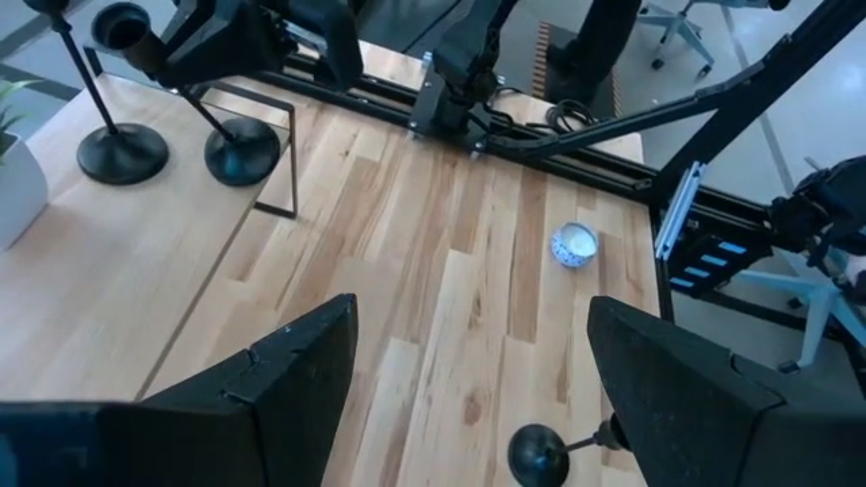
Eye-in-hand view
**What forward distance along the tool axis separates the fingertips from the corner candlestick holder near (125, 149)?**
0.288 meters

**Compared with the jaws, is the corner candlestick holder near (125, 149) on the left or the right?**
left

